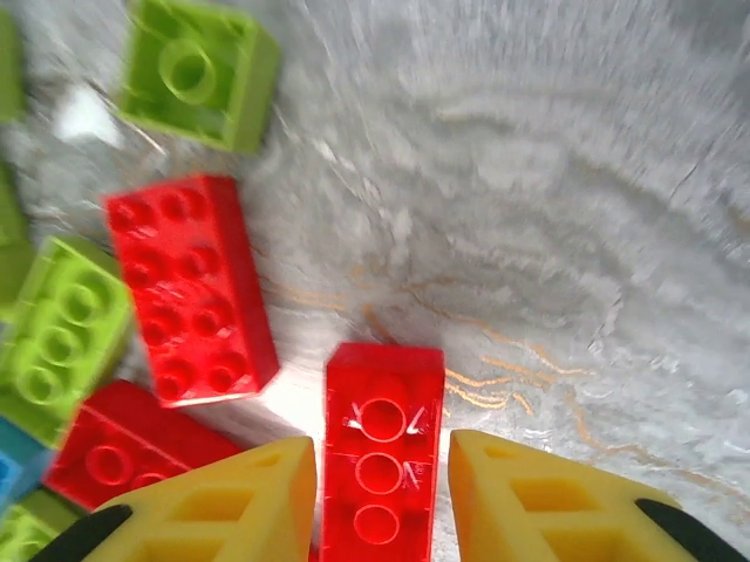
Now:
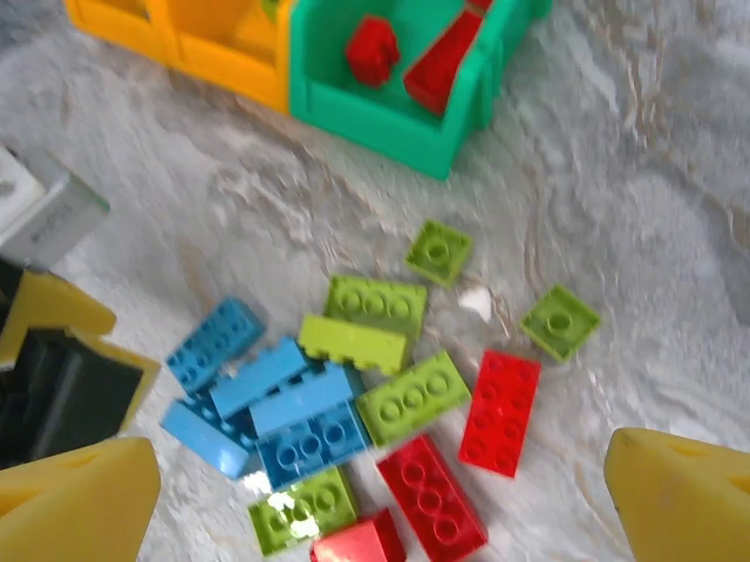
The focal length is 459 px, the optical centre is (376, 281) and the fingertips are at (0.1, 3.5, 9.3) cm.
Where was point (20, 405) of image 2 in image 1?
out of view
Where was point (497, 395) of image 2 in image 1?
[158, 271]
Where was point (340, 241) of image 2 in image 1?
out of view
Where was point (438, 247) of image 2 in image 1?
out of view
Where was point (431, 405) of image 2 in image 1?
[100, 341]
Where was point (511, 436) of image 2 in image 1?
[218, 328]
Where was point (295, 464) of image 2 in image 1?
out of view
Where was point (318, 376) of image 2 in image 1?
out of view
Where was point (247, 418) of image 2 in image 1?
out of view
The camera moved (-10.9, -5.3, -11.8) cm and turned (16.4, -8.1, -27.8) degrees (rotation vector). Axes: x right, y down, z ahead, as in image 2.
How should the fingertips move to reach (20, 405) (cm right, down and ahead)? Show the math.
Match in image 1: out of view, so can't triangulate
Depth by eye ≈ 18.6 cm
Right of the camera ≈ -14.6 cm
Down from the camera ≈ 5.1 cm
Offset = (right, down, depth) - fingertips = (-14.6, 5.1, 18.6) - (0.1, 3.5, 9.3) = (-14.7, 1.6, 9.3) cm
Is that point where the fingertips would close? no
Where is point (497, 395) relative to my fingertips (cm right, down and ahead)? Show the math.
Match in image 1: (158, 271)
Lens distortion: small
With the camera's turn undone = (158, 271) rotated by (-16.4, 8.1, 27.8) degrees = (228, 315)
Parallax in x = 228 - 497 = -269 px
Pixels from centre = 228 - 376 = -148 px
Depth = (focal length · move right - pixels from centre · move ahead) / parallax = (459 · (-10.9) - (-148) · (-11.8)) / (-269) = (-5003.1 - 1746.4) / (-269) = -6749.5 / (-269) = 25.1 cm
Right of the camera = (x - centre x) · depth / focal length = (497 - 376) · 25.1 / 459 = 6.6 cm
Down from the camera = (y - centre y) · depth / focal length = (395 - 281) · 25.1 / 459 = 6.2 cm
Offset = (right, down, depth) - fingertips = (6.6, 6.2, 25.1) - (0.1, 3.5, 9.3) = (6.5, 2.7, 15.8) cm
Is that point where the fingertips would close? no
